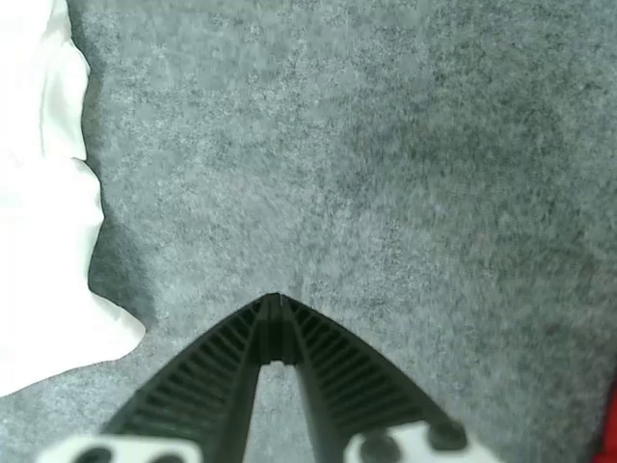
[request] In this picture, how far from the camera is the white shirt at (43, 193)?
a) 580 millimetres
b) 219 millimetres
c) 356 millimetres
[reply] b
[request] What's the z-distance of the spot at pixel (174, 125) from the camera?
a) 222 millimetres
b) 123 millimetres
[reply] a
[request] I need the actual distance from the spot at pixel (379, 204) to the spot at pixel (420, 199), not the on-screen one. Roughly is fine.
[reply] 21 millimetres
[request] Checking: how far is the spot at pixel (512, 278) from the white shirt at (43, 193)?
a) 30 millimetres
b) 120 millimetres
c) 242 millimetres
d) 60 millimetres
[reply] c
[request] Camera distance of the spot at pixel (535, 234)?
a) 25 millimetres
b) 51 millimetres
c) 106 millimetres
d) 220 millimetres
[reply] d
[request] dist the spot at pixel (285, 368) to the spot at pixel (174, 125)?
a) 99 millimetres
b) 141 millimetres
c) 201 millimetres
[reply] b
